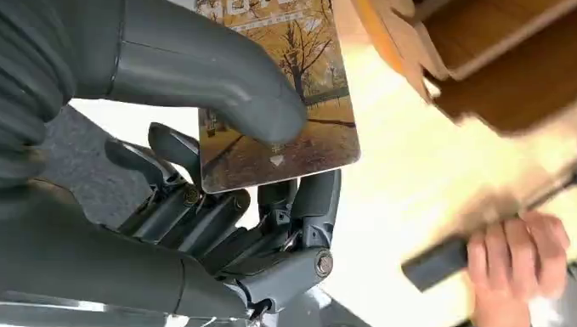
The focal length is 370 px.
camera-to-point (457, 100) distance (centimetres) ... 16.2
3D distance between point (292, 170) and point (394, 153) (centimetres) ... 21.0
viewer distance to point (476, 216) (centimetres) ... 37.9
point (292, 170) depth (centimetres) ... 12.2
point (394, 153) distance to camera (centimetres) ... 31.2
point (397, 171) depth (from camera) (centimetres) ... 32.5
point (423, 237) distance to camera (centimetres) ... 38.3
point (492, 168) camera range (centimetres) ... 34.5
